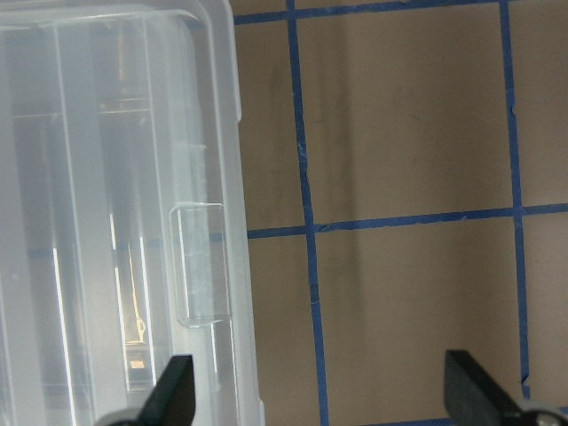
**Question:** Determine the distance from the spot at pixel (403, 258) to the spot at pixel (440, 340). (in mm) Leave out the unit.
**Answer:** 106

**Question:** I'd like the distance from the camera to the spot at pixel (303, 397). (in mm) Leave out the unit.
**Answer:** 482

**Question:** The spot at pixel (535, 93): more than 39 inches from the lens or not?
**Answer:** no

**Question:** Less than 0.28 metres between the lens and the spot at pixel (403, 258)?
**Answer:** no

